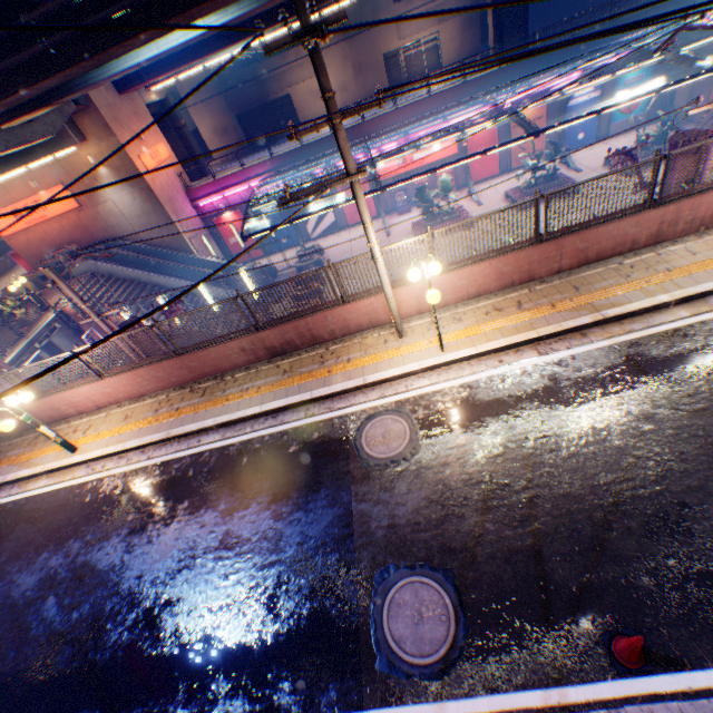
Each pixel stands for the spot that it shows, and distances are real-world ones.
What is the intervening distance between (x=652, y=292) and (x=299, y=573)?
366 inches

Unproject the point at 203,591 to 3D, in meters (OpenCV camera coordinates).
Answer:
(-2.77, 4.24, 6.45)

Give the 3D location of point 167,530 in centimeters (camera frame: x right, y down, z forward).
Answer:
(-404, 373, 762)

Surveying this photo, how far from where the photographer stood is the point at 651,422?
20.1 feet

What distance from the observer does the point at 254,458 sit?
8.31 meters

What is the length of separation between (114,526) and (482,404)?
8706 millimetres

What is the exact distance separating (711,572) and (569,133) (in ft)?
108

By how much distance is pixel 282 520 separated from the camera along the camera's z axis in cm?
696

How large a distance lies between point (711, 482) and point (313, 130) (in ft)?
27.9

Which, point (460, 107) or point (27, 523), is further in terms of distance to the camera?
point (460, 107)

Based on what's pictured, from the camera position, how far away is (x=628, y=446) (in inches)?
235

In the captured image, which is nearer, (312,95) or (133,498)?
(133,498)

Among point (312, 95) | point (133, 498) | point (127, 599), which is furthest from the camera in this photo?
point (312, 95)

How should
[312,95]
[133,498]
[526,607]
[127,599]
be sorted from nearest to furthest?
[526,607] → [127,599] → [133,498] → [312,95]

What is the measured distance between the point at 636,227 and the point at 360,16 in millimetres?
44347

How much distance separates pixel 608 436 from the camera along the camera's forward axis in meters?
6.18

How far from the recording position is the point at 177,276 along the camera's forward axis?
24.6 metres

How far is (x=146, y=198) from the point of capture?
2492cm

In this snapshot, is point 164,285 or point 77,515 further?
point 164,285

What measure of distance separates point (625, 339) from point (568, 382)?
5.49 feet

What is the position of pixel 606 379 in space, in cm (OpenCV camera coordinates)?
(489, 45, 696)

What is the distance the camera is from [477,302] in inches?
373

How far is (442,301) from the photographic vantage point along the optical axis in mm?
9578
